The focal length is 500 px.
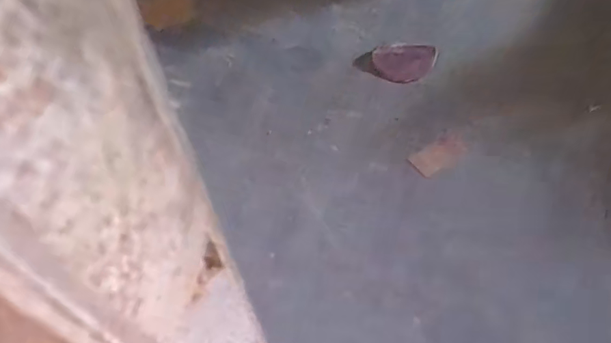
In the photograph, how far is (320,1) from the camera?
87.9 cm

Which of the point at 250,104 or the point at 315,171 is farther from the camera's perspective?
the point at 250,104

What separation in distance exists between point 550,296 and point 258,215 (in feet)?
1.179

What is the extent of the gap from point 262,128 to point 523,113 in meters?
0.387

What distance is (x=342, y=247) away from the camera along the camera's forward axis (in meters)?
0.616

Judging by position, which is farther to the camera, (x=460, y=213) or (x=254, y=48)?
(x=254, y=48)

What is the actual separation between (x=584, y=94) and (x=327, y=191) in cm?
42.7

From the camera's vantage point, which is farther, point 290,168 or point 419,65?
point 419,65

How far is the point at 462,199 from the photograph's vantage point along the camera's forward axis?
0.649m

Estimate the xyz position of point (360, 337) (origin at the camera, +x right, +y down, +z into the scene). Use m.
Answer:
(0.060, 0.183, 0.551)

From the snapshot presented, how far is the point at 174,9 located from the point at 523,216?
0.672 metres

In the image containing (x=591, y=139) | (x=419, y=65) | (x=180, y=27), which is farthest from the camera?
(x=180, y=27)

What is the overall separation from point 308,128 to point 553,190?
1.117 feet

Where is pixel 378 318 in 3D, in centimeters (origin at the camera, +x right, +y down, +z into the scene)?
(8.1, 16.5, 56.1)

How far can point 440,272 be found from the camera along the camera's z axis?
0.592 metres

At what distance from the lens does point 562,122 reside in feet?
2.405

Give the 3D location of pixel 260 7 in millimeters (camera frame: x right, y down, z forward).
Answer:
(-80, -293, 896)

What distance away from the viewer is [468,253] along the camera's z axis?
0.606 meters

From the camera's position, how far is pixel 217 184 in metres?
0.664

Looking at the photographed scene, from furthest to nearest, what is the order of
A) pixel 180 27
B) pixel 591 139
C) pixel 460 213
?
pixel 180 27 > pixel 591 139 > pixel 460 213

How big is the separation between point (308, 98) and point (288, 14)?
19.3 centimetres

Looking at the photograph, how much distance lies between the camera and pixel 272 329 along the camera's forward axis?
0.566 metres

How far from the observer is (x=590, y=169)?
0.677 meters
